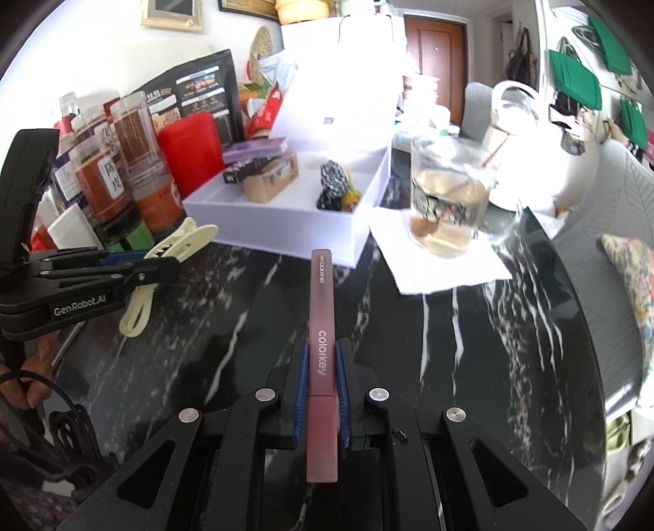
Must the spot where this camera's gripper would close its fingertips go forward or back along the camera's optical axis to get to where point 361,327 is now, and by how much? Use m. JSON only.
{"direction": "forward", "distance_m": 0.070}

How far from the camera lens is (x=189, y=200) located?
0.931 feet

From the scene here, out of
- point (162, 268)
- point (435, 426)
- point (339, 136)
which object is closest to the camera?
point (435, 426)

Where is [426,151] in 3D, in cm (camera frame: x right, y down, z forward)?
(8.6, -10.5, 17.5)

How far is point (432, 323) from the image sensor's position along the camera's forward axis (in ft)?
0.633

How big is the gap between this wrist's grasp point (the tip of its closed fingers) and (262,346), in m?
0.085

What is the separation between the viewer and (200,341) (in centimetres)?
20.2

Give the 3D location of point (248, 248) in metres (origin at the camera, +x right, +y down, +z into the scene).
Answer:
(-0.086, -0.036, 0.286)

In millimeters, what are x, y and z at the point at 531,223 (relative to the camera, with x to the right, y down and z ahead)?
(320, -84, 278)

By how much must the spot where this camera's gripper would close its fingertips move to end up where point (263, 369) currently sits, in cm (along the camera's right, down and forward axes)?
(-4.5, 3.3, 5.2)

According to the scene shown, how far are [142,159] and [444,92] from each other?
158.07 inches

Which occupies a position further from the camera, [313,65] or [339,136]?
[313,65]

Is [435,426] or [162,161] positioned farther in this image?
[162,161]

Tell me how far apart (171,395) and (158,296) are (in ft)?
0.420

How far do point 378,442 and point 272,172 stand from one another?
0.355 metres

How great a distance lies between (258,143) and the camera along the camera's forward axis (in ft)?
1.066

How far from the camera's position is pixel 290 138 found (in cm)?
39.4

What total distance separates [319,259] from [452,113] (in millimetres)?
4097

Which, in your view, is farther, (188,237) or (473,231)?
(473,231)

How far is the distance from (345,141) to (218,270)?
27.9 centimetres

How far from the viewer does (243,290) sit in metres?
0.241

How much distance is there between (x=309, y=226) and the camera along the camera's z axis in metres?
0.232

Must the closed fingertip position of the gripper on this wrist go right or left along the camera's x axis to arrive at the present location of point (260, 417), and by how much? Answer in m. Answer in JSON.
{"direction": "left", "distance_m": 0.020}

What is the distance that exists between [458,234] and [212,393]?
254mm

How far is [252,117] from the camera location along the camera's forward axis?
445 millimetres

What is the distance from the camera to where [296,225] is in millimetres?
236

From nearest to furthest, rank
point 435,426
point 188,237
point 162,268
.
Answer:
point 435,426 → point 162,268 → point 188,237
